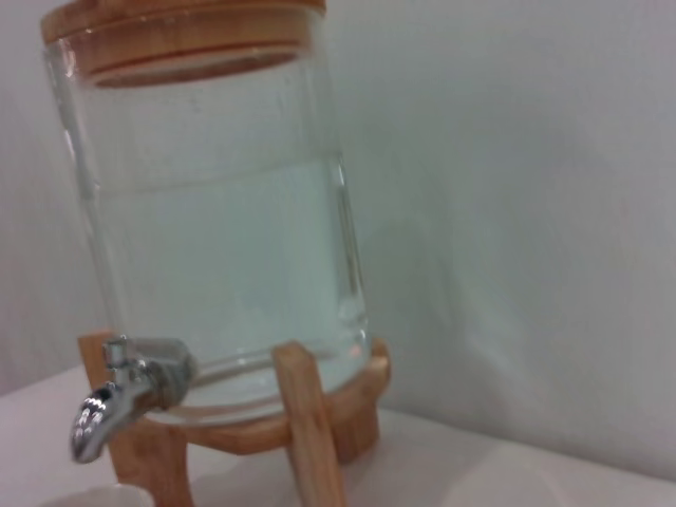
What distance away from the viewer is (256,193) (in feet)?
1.088

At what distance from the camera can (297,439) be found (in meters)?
0.333

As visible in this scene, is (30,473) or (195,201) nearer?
(195,201)

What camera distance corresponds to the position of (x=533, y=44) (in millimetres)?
404

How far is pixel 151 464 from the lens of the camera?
0.440 meters

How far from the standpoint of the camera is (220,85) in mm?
320

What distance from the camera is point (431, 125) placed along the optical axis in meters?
0.470

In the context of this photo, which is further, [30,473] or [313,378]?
[30,473]

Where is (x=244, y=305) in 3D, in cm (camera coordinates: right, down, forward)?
(-5.4, 2.6, 34.2)

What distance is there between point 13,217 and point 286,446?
82.7cm

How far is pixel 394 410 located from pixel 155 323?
11.84 inches

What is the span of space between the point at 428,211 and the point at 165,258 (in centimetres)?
22.5

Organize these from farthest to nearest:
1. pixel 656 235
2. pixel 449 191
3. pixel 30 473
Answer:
pixel 30 473 → pixel 449 191 → pixel 656 235

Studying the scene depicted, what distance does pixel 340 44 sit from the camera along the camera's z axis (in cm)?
50.7

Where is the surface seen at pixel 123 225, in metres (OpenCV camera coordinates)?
(-0.117, -0.017, 0.340)

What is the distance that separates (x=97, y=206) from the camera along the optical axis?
346 millimetres

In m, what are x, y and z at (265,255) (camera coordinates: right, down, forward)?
(-0.042, -0.001, 0.339)

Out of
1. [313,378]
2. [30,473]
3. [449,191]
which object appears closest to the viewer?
[313,378]

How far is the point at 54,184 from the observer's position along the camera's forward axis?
2.915ft

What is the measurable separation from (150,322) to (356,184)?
24.1 cm

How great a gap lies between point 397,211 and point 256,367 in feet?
0.690

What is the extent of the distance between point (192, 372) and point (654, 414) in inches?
11.50

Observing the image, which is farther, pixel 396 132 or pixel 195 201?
pixel 396 132
